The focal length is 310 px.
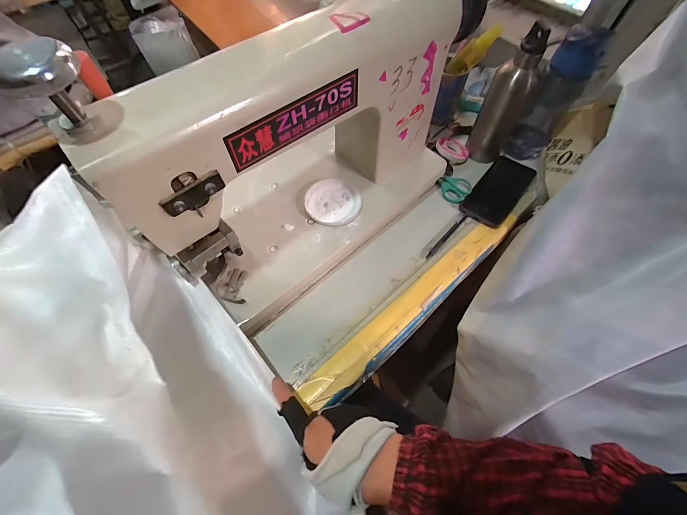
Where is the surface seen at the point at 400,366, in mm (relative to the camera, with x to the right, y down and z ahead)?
(197, 380, 1073)

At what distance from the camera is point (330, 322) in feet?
1.527

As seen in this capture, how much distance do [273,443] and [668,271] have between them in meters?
0.648

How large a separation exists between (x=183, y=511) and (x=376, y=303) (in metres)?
0.348

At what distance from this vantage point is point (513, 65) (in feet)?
1.581

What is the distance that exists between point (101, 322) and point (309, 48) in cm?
30.8

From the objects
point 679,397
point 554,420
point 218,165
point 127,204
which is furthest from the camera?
point 554,420

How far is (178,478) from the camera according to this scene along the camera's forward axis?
0.615 feet

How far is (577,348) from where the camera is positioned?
51.4 centimetres

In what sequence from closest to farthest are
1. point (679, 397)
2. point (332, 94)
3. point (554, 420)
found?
point (332, 94) → point (679, 397) → point (554, 420)

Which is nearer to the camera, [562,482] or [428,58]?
[562,482]

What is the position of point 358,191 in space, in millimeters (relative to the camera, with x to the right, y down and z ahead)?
(25, -111, 519)

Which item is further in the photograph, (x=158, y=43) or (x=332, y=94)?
(x=158, y=43)

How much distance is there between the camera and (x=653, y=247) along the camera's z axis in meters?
0.518

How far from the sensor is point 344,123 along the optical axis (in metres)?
0.500

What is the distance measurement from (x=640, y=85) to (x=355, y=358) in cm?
54.0

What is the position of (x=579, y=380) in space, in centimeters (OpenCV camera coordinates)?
(39.2, 20.5, 51.2)

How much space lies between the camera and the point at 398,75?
1.250 feet

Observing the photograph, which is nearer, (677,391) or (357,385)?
(357,385)

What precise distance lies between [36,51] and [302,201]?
0.340m

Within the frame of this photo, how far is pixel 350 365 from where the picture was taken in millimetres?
436

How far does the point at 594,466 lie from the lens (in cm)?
27.5

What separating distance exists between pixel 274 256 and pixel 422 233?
256 millimetres
